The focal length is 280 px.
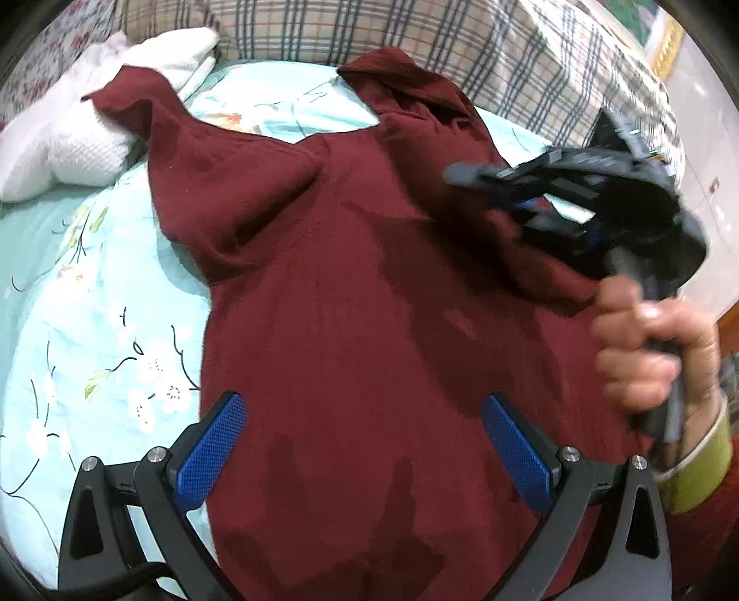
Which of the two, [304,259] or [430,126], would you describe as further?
[430,126]

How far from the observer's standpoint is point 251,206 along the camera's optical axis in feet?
0.598

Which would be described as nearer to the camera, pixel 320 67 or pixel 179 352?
pixel 179 352

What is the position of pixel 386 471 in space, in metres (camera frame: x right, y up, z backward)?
(0.013, -0.089, -0.139)

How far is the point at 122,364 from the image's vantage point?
12.7 centimetres

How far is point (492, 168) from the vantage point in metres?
0.160

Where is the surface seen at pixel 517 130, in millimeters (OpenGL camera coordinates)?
(276, 324, -380)

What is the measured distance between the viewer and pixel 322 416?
0.147 metres

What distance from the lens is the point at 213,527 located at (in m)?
0.100

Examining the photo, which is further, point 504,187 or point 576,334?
point 576,334

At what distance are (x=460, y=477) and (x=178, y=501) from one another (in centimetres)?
15.2

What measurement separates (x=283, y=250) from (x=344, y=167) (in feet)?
0.387

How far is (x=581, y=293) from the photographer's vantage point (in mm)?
225

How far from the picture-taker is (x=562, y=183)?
124mm

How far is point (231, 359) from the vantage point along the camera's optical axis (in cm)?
15.0

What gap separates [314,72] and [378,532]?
20.86 inches

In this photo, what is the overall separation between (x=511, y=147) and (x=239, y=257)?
460mm

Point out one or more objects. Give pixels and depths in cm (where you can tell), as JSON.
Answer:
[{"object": "plaid pillow", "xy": [416, 40]}, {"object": "light blue floral bedsheet", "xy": [93, 333]}, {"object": "dark red hooded sweater", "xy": [351, 295], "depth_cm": 19.0}, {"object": "white knitted cloth", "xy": [82, 129]}]
